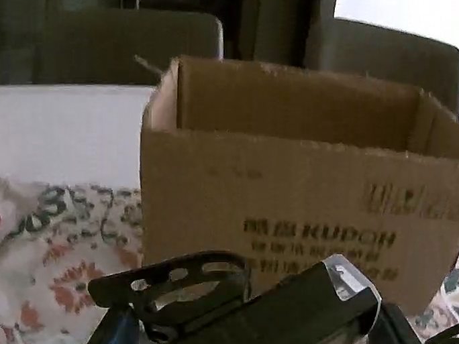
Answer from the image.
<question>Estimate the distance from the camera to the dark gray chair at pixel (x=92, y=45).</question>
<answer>67.8 centimeters</answer>
